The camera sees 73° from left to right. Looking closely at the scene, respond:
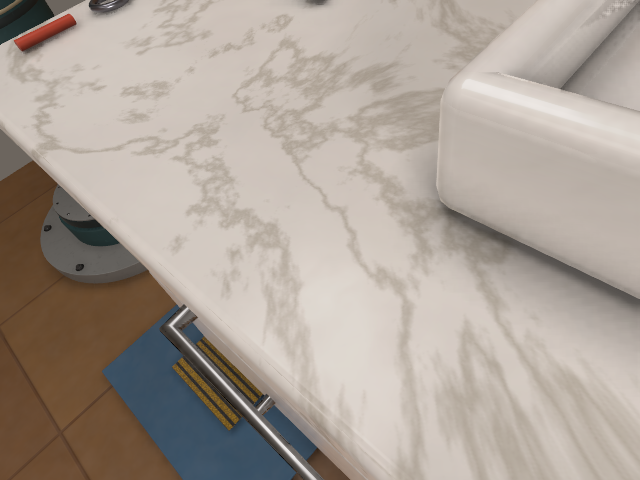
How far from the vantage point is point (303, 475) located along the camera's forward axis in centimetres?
37.6

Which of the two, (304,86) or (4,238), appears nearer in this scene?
(304,86)

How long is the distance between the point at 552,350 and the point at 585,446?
42 mm

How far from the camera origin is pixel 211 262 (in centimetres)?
27.8

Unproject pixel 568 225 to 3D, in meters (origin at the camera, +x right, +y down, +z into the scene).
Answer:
(0.117, -0.007, 0.205)

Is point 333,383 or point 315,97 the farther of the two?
point 315,97

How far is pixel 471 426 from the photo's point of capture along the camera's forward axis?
19.3 cm

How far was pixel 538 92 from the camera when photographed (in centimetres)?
18.6

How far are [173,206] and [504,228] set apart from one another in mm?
223

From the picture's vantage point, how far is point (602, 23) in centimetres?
26.5

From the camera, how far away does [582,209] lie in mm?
194

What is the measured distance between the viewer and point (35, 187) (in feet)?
5.469

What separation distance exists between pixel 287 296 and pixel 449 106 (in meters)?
0.134

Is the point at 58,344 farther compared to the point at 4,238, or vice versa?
the point at 4,238

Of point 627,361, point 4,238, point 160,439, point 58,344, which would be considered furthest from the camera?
point 4,238

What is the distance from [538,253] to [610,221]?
0.055 meters

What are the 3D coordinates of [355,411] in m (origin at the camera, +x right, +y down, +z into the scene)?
(0.017, 0.081, 0.206)

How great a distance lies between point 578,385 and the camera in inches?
7.72

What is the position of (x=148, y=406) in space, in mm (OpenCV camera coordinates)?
(-407, 395, 1031)

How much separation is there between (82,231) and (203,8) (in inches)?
38.84

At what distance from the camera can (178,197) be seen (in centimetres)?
32.1

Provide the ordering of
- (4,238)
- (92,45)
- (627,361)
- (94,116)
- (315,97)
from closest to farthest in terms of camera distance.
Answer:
(627,361) < (315,97) < (94,116) < (92,45) < (4,238)

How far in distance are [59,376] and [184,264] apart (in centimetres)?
109.8
